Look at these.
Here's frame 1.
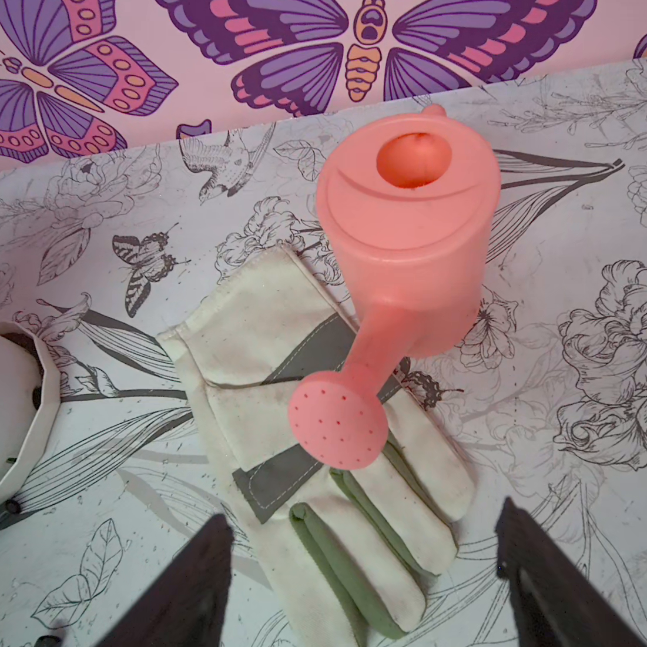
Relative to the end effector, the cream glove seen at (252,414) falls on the left.
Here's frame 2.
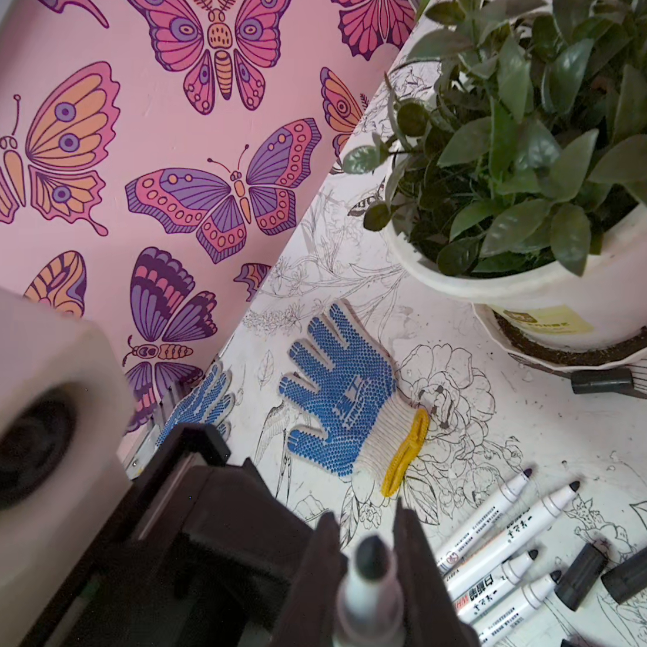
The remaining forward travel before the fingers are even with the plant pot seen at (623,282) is twelve centimetres.
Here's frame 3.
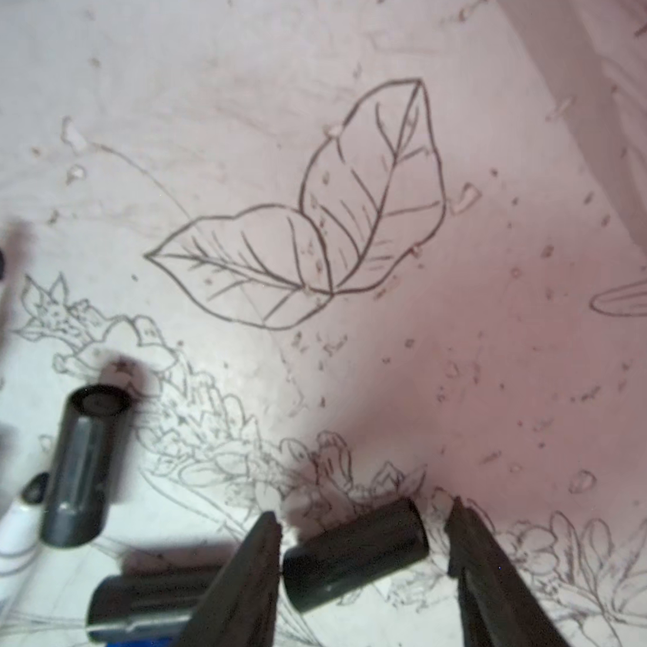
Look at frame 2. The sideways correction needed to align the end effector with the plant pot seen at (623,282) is thirteen centimetres to the right.
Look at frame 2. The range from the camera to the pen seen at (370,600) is seven centimetres.
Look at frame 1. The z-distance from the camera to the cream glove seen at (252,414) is twenty-seven centimetres.
